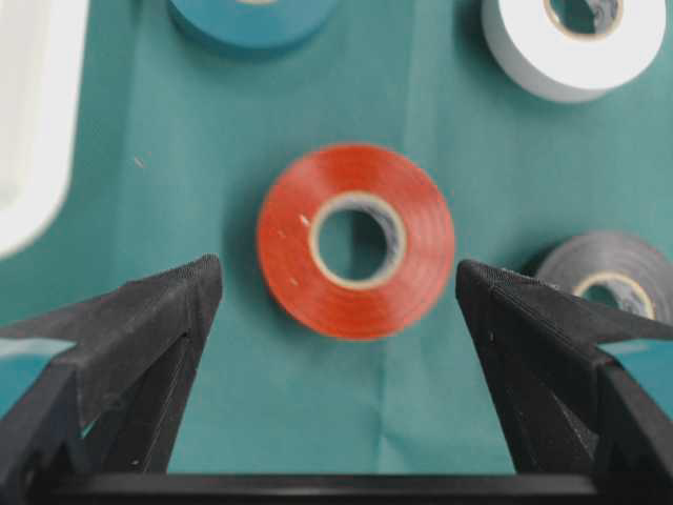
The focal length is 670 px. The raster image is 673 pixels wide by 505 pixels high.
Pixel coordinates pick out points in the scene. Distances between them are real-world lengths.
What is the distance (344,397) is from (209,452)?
0.055 meters

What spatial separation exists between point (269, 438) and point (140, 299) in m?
0.142

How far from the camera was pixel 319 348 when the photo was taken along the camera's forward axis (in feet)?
0.859

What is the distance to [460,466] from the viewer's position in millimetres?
265

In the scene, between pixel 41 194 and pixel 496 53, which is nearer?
pixel 41 194

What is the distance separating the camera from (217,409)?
252 mm

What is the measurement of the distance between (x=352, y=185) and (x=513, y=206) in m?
0.075

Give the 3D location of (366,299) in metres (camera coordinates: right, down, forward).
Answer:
(0.015, 0.019, 0.250)

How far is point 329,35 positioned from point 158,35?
0.070m

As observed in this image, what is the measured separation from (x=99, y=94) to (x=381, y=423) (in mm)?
169

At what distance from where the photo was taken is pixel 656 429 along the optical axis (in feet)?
0.279

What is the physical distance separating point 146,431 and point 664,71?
0.281 metres

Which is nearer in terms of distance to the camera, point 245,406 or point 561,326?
point 561,326

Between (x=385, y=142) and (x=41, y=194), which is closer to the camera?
(x=41, y=194)

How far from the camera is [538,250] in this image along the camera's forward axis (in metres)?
0.282

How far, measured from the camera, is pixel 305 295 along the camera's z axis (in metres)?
0.246

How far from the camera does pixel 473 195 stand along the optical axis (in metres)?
0.281

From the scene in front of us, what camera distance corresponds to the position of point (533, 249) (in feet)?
0.924

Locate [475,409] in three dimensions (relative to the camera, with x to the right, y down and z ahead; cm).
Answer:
(6.1, 6.5, 26.9)

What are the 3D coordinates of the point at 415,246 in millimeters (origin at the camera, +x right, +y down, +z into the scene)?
(34, -1, 255)

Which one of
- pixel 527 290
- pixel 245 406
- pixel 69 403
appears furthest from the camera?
pixel 245 406

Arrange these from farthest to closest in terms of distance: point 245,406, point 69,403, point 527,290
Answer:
1. point 245,406
2. point 527,290
3. point 69,403

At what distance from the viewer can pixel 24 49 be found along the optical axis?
0.835 ft
